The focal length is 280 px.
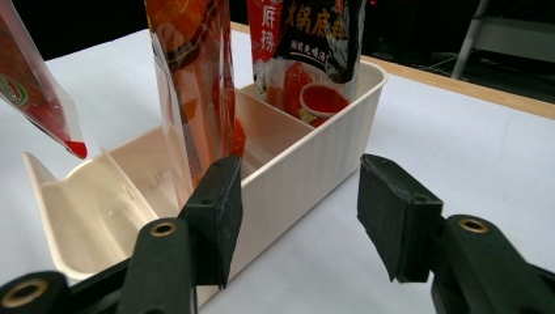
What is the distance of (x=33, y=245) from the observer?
231 mm

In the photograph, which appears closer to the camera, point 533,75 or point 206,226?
point 206,226

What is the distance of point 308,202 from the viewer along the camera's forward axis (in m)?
0.214

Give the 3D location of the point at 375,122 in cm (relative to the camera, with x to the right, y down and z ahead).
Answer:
(11.2, -4.1, 32.3)

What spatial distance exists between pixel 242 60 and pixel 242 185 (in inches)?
15.22

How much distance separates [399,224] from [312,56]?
159 mm

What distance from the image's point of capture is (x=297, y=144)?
161 millimetres

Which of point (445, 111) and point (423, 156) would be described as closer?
point (423, 156)

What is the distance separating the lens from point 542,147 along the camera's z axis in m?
0.276

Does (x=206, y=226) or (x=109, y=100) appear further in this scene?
(x=109, y=100)

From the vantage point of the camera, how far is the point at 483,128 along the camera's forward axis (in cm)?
30.1

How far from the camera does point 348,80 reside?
0.180 m

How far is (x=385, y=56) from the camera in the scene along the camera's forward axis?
188.6 cm

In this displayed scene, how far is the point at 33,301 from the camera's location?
47 millimetres

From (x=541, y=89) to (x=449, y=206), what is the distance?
1834 millimetres

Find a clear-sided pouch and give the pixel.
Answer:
[193, 84]

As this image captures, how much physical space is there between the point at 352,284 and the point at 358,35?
159 mm

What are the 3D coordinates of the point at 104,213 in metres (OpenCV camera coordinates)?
(-0.142, 0.046, 0.232)
